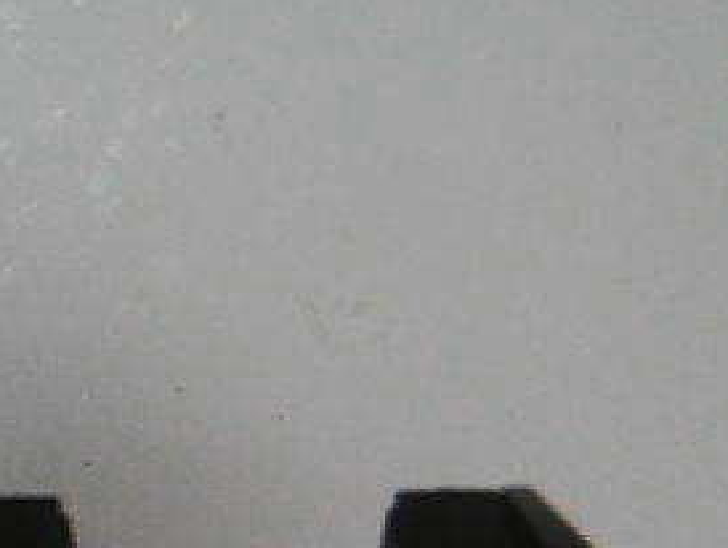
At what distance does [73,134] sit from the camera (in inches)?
13.08

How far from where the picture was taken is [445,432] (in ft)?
1.063

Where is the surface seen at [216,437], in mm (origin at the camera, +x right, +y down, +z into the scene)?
(-35, 39, 312)

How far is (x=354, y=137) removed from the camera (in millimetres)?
348

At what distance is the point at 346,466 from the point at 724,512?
0.092m

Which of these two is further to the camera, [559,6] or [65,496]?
[559,6]

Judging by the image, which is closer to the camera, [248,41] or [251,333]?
[251,333]

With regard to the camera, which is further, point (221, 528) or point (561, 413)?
point (561, 413)

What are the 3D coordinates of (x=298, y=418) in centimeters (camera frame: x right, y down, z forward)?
(-1.6, 3.5, 31.8)

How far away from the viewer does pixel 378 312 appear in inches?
13.06

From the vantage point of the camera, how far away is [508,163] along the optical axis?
0.354 m

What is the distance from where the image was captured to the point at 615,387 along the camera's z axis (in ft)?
1.106

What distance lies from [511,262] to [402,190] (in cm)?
3.3

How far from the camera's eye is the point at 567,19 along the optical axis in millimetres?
374

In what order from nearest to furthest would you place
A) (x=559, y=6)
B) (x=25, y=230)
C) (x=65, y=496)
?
(x=65, y=496) < (x=25, y=230) < (x=559, y=6)

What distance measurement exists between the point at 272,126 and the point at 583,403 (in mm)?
105

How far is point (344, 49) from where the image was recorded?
1.171 ft

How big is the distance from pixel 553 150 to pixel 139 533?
0.149 metres

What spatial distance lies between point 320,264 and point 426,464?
0.184ft

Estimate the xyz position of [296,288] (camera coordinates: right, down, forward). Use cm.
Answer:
(-1.7, 0.4, 33.0)

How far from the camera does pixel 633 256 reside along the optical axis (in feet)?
1.152

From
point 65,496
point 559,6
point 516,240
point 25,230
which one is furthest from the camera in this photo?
point 559,6

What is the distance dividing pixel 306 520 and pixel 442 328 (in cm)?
6.0
